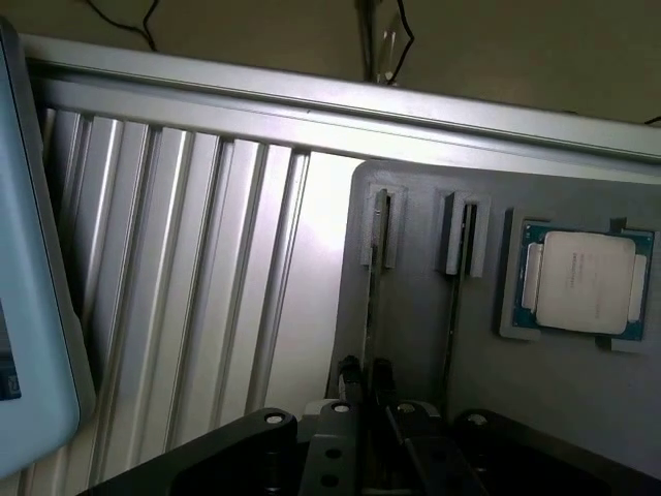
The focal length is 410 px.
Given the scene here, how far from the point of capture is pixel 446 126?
198mm

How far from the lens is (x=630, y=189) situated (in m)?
0.181

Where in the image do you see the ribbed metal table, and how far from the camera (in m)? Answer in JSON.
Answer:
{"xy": [186, 289], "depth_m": 0.213}

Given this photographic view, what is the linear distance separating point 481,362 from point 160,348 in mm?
162

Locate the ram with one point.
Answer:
(371, 300)

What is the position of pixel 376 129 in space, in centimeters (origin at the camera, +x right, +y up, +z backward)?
(2.3, 6.2, -20.4)

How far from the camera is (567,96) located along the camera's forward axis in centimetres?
101.1

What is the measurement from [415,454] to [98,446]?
0.206m

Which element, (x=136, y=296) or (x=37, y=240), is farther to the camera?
(x=136, y=296)

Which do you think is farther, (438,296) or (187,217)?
(187,217)

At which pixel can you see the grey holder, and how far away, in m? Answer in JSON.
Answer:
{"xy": [413, 341], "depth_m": 0.190}

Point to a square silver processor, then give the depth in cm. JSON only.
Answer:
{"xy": [584, 279], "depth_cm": 17.0}

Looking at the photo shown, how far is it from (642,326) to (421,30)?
1.062m

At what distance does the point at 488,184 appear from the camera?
0.186m

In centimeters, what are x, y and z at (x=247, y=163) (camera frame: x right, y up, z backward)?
(-4.2, 4.6, -20.9)

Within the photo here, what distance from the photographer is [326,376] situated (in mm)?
203

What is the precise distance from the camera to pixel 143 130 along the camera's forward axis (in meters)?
0.213

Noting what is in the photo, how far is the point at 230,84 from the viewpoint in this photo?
0.206 metres

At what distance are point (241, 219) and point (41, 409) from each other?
124mm

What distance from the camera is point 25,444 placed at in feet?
0.596
